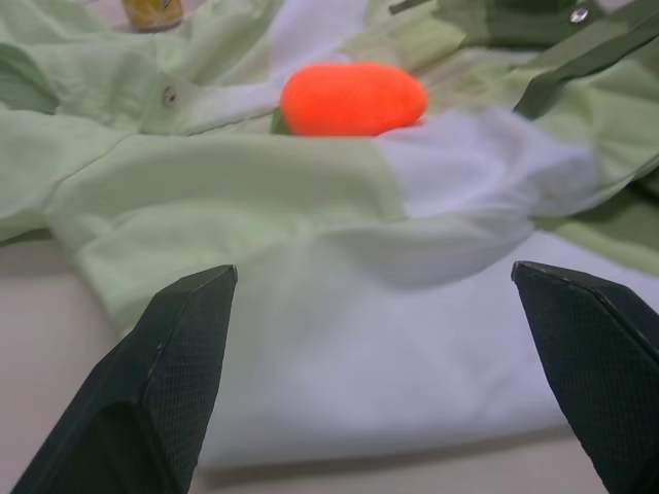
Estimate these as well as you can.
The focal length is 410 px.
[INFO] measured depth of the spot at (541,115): 222 millimeters
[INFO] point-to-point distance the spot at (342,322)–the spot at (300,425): 39 millimeters
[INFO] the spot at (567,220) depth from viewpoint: 182 millimeters
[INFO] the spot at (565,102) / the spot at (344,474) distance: 212 millimeters
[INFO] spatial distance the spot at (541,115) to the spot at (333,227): 143 millimeters
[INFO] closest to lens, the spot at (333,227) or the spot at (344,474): the spot at (344,474)
